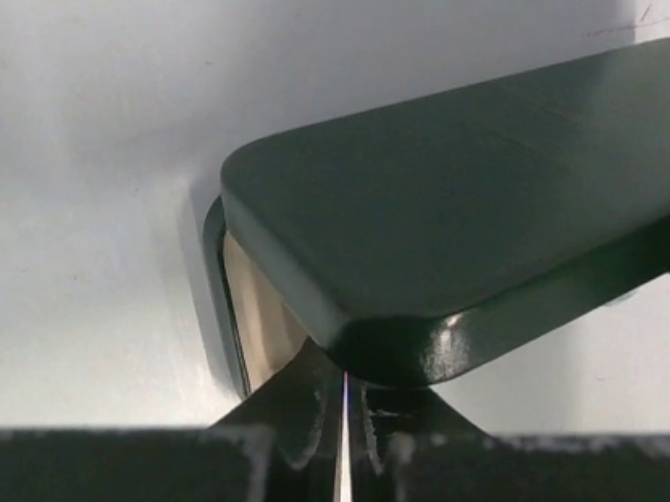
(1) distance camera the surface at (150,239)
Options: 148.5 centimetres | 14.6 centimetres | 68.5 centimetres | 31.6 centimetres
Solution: 14.6 centimetres
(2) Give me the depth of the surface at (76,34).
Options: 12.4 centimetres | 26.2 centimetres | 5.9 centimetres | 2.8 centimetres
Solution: 12.4 centimetres
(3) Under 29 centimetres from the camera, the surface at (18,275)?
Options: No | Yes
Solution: Yes
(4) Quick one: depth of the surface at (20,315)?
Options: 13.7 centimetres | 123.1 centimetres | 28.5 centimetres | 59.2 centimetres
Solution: 13.7 centimetres
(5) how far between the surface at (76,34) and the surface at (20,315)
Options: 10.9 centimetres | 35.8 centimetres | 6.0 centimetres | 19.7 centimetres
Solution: 6.0 centimetres
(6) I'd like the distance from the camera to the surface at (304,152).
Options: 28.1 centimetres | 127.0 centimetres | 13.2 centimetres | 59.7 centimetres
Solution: 13.2 centimetres
